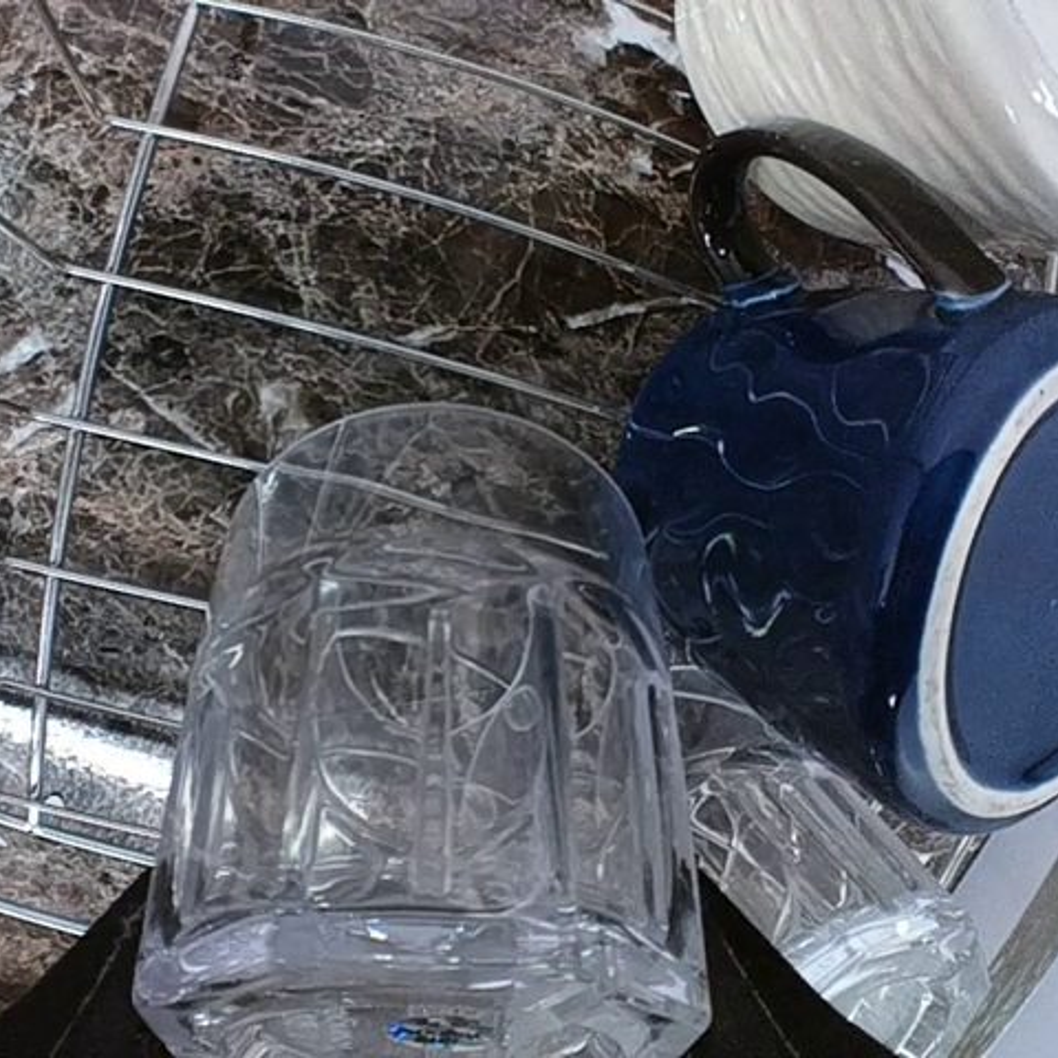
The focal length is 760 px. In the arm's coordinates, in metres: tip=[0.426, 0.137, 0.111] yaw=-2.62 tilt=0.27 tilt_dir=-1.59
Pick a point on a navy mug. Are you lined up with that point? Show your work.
Navy mug: pixel (884, 486)
Where the gripper would land: (370, 656)
Error right in the image ≈ 0.054 m
Error up in the image ≈ 0.059 m
Image right, in the arm's axes = (cos(yaw), sin(yaw)) = (cos(-2.62), sin(-2.62)) = (-0.867, -0.498)
Image up, in the arm's axes = (-sin(yaw), cos(yaw)) = (0.498, -0.867)
Move = error right * image right + error up * image up = 0.054 * (-0.867, -0.498) + 0.059 * (0.498, -0.867) = (-0.017, -0.078) m
Goal = tip + move = (0.426, 0.137) + (-0.017, -0.078) = (0.409, 0.059) m
Distance to move = sqrt((-0.017)^2 + (-0.078)^2) = 0.080 m
Lined up (within 0.02 m)? 0.080 >= 0.02, so no
